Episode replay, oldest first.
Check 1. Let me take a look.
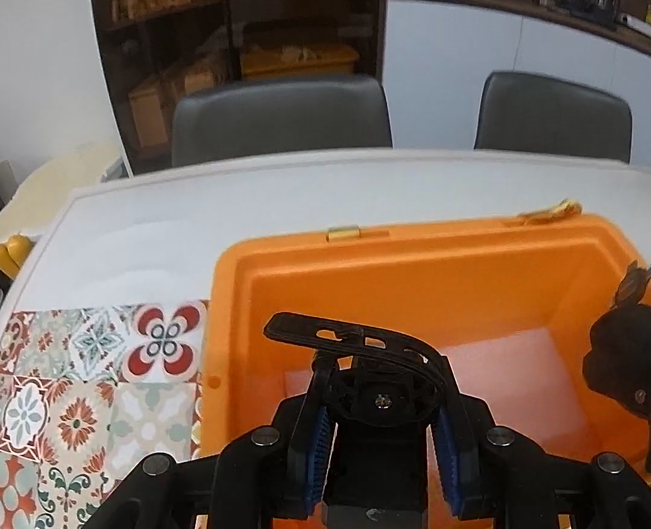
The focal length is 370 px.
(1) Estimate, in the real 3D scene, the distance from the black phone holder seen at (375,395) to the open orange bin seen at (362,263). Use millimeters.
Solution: 143mm
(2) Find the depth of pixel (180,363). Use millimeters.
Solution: 335mm
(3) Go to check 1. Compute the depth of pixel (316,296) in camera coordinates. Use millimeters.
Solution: 244mm
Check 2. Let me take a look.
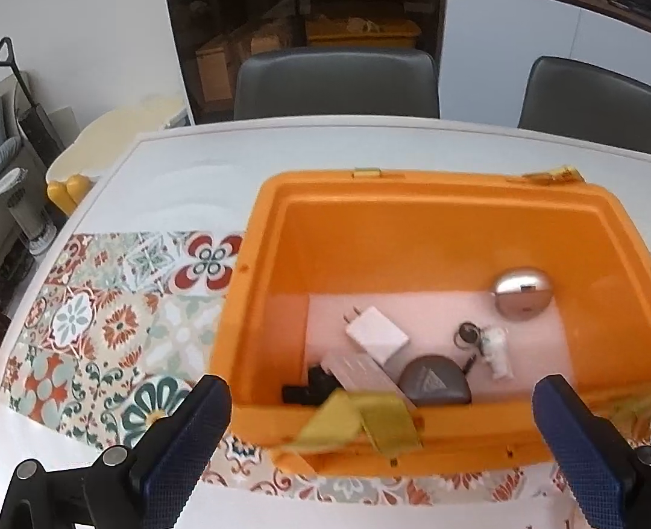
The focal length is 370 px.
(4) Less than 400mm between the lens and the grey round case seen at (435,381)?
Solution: Yes
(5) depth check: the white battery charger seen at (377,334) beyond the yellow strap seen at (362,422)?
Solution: Yes
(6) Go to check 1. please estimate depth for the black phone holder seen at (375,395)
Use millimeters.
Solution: 92mm
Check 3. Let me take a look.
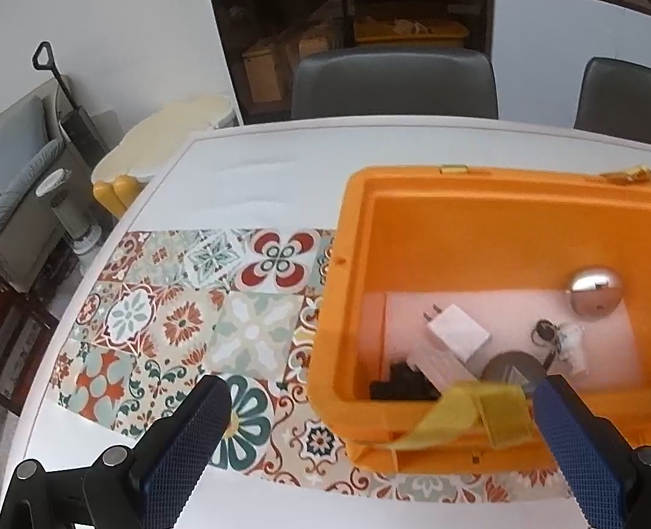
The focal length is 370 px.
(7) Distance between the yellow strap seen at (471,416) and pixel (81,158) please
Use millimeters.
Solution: 2059mm
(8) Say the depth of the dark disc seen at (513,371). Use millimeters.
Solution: 251mm
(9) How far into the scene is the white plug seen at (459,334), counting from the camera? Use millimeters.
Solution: 289mm
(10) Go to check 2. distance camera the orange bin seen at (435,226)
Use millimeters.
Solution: 286mm
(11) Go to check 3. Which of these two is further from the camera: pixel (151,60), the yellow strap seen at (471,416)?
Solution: Pixel (151,60)
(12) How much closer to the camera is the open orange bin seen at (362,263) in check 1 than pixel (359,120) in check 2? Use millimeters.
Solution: 381mm
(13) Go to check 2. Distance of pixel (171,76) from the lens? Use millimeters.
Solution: 1396mm
